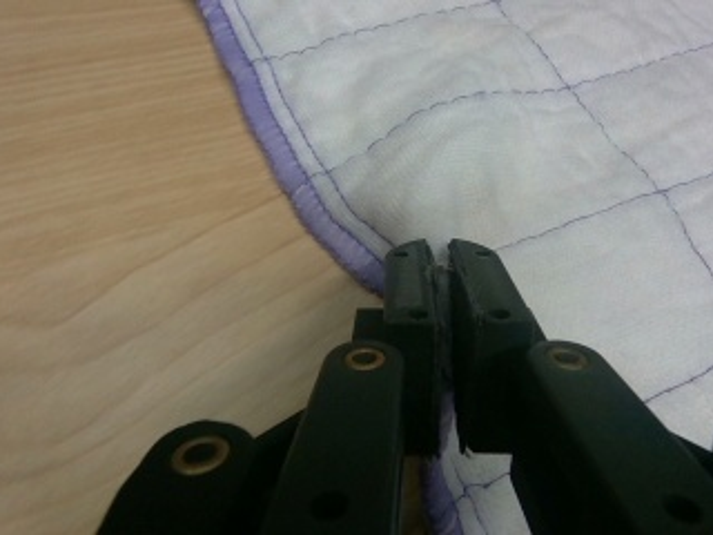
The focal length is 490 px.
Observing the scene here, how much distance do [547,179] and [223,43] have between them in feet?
0.340

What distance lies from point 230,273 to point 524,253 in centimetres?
7.1

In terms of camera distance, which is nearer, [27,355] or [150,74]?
[27,355]

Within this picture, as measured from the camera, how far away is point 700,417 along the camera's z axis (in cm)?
9.2

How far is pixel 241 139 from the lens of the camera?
0.438ft

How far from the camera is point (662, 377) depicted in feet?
0.350

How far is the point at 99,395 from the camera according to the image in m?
0.101

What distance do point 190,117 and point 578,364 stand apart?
0.117 m

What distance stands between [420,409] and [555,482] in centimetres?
2.4

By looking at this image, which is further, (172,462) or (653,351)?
(653,351)

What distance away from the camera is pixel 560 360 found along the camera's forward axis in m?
0.070

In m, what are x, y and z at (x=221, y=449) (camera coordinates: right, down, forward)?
(-0.017, 0.023, 0.062)

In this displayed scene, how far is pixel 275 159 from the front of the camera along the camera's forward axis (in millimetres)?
130

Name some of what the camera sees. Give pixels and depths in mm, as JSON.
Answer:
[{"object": "cloth", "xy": [589, 143], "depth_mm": 138}, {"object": "purple hem", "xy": [288, 177], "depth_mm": 128}]

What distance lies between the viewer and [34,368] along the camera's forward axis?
0.103 m

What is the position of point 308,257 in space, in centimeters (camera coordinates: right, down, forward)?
(-1.1, -0.2, 11.7)

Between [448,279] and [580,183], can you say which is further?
[580,183]

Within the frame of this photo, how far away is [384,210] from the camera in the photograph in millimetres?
108
